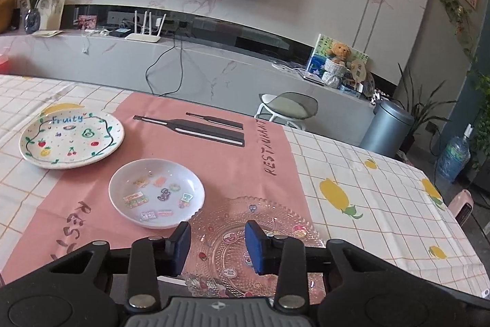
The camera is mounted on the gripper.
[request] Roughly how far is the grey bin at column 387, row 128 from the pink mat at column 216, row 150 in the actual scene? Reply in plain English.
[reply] The vector from the grey bin to the pink mat has a length of 131.1 cm.
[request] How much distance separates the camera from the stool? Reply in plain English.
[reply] The camera is separated from the stool by 111.6 cm.
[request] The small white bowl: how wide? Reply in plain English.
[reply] The width of the small white bowl is 9.6 cm.
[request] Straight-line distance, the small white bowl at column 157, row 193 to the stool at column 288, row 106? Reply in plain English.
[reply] The distance of the small white bowl from the stool is about 98.8 cm.
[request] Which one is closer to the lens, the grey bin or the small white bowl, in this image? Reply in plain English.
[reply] The grey bin and the small white bowl differ in depth, and the closer of them is the small white bowl.
